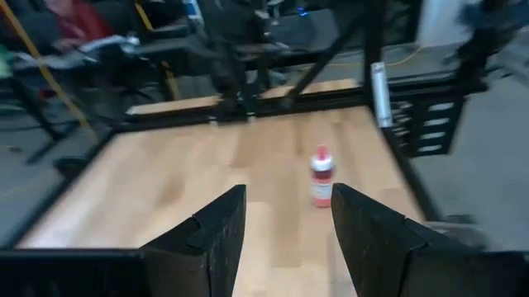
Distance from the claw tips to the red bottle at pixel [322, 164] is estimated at 303 millimetres.
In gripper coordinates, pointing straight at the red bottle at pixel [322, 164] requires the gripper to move down.
